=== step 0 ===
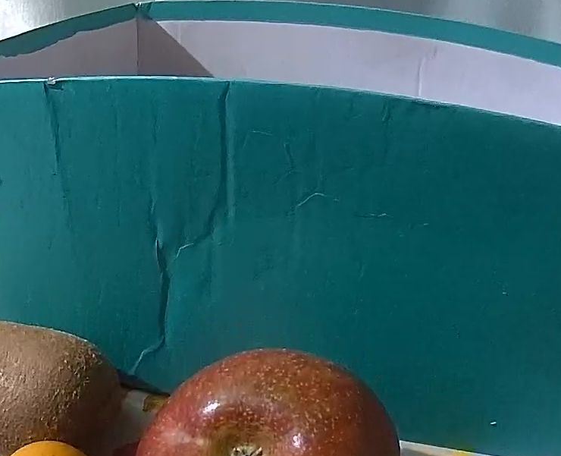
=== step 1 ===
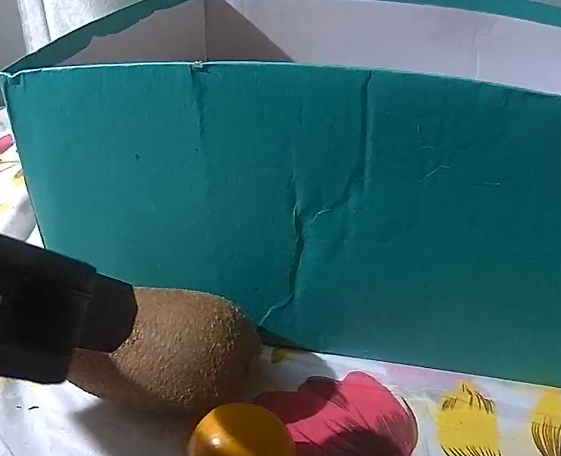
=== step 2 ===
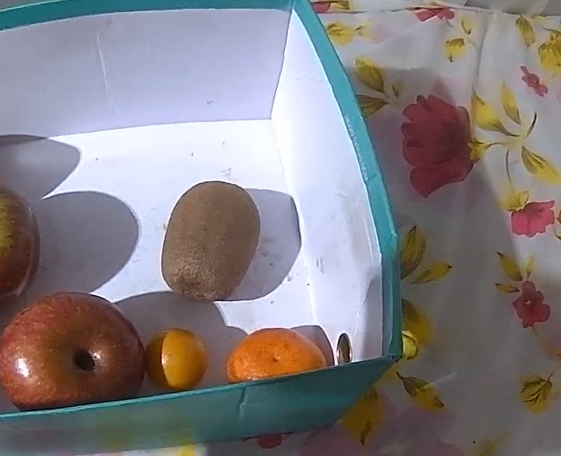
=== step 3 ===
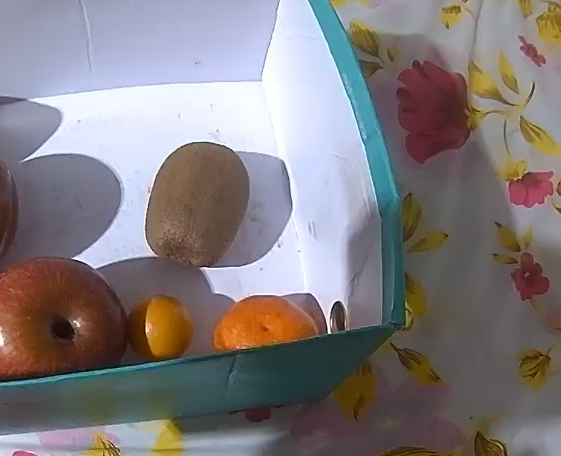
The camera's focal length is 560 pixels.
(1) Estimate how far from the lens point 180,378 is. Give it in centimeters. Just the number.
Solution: 17.8
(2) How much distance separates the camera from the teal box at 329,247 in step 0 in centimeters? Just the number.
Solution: 14.3
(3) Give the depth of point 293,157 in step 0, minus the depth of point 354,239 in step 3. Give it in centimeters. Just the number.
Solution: -9.7
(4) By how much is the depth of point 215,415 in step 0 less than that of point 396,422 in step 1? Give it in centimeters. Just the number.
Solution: 7.6
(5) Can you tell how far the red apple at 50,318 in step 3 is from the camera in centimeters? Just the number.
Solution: 21.5
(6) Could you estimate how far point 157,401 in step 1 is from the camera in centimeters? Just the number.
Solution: 16.9
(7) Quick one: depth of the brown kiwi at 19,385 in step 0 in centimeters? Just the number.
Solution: 14.5
